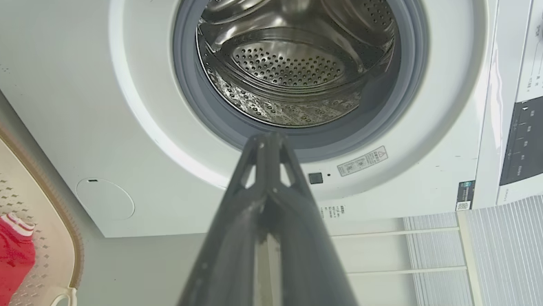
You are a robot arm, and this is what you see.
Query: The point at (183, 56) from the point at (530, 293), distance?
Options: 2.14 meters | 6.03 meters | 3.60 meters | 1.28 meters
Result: 2.14 meters
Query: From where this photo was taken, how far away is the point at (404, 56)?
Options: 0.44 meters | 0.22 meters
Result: 0.44 meters
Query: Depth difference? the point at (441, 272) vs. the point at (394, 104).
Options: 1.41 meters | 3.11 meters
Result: 1.41 meters
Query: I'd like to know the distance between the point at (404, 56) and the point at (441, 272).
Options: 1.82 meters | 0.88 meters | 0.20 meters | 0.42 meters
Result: 1.82 meters
